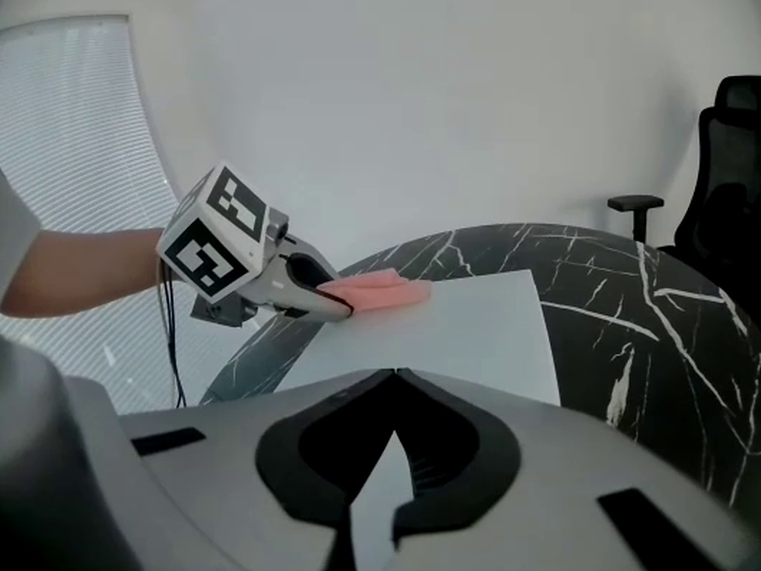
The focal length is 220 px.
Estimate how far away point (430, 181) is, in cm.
71.8
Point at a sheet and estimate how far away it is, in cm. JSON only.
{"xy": [446, 329], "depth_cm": 18.7}
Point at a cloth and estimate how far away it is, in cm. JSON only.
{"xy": [381, 290], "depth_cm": 23.7}
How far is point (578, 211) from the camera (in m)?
0.650
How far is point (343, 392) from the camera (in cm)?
7.9
